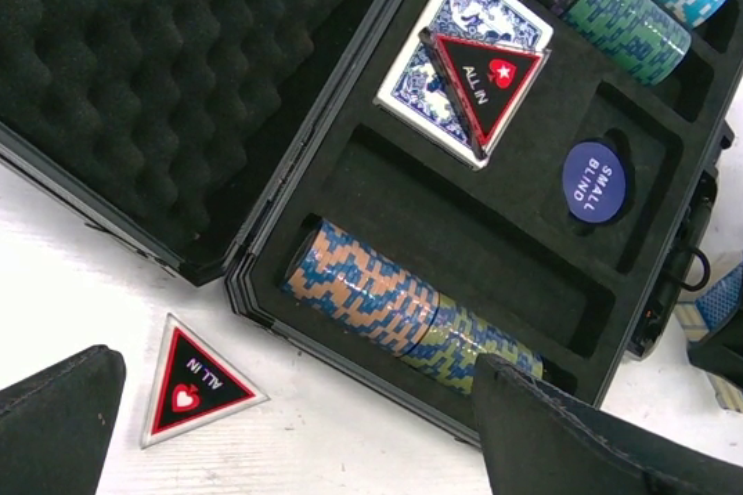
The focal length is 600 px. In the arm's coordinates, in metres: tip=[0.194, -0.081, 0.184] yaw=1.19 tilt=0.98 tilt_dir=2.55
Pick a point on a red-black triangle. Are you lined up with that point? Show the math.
Red-black triangle: at (202, 387)
Going straight down, the gripper lands at: (210, 345)
Offset right in the image ≈ -0.004 m
Offset up in the image ≈ -0.022 m
Image right, in the arm's axes = (cos(yaw), sin(yaw)) = (cos(1.19), sin(1.19)) = (0.372, 0.928)
Image up, in the arm's axes = (-sin(yaw), cos(yaw)) = (-0.928, 0.372)
Move = offset right * image right + offset up * image up = -0.004 * (0.372, 0.928) + (-0.022) * (-0.928, 0.372) = (0.019, -0.012) m
Goal = tip + move = (0.194, -0.081) + (0.019, -0.012) = (0.213, -0.093) m
Distance to move = sqrt(0.019^2 + (-0.012)^2) = 0.022 m
Lined up (within 0.02 m)? 0.022 >= 0.02, so no
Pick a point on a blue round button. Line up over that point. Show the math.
Blue round button: at (592, 169)
Going straight down, the gripper lands at: (210, 345)
Offset right in the image ≈ 0.216 m
Offset up in the image ≈ 0.105 m
Image right, in the arm's axes = (cos(yaw), sin(yaw)) = (cos(1.19), sin(1.19)) = (0.372, 0.928)
Image up, in the arm's axes = (-sin(yaw), cos(yaw)) = (-0.928, 0.372)
Move = offset right * image right + offset up * image up = 0.216 * (0.372, 0.928) + 0.105 * (-0.928, 0.372) = (-0.017, 0.240) m
Goal = tip + move = (0.194, -0.081) + (-0.017, 0.240) = (0.177, 0.159) m
Distance to move = sqrt((-0.017)^2 + 0.240^2) = 0.241 m
Lined up before moving (within 0.02 m)? 0.241 >= 0.02, so no
